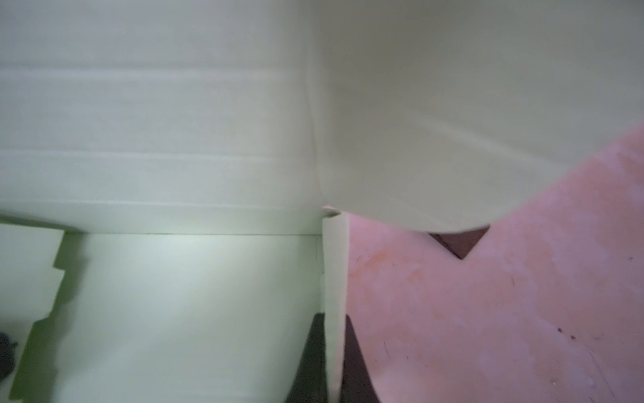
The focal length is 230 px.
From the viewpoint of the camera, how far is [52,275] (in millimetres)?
104

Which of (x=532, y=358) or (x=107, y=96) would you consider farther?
(x=532, y=358)

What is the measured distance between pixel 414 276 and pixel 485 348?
0.047 metres

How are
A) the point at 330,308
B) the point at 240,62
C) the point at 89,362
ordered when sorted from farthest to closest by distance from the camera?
the point at 89,362
the point at 330,308
the point at 240,62

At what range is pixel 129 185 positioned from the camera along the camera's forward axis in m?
0.068

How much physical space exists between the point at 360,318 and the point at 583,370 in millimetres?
110

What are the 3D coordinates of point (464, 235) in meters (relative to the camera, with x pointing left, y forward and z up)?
(-0.090, 0.143, -0.020)

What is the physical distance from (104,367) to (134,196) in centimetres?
8.3

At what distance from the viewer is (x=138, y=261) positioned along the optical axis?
118 mm

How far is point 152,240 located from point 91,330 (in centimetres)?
4.2

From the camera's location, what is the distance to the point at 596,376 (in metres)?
0.110

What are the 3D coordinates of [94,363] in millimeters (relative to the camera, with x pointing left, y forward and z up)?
(100, 103, -66)

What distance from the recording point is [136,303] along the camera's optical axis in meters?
0.113

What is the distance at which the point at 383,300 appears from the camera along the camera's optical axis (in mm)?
146

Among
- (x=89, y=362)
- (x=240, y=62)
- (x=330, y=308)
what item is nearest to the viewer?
(x=240, y=62)

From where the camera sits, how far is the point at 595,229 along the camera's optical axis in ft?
0.429

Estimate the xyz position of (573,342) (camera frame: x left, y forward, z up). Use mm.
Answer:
(-129, 116, -67)

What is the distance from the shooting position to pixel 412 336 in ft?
0.443

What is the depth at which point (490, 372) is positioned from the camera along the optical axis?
0.120 meters

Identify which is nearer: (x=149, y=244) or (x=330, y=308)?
(x=330, y=308)

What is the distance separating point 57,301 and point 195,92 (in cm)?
13.9

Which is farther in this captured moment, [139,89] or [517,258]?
[517,258]

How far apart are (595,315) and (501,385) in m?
0.060
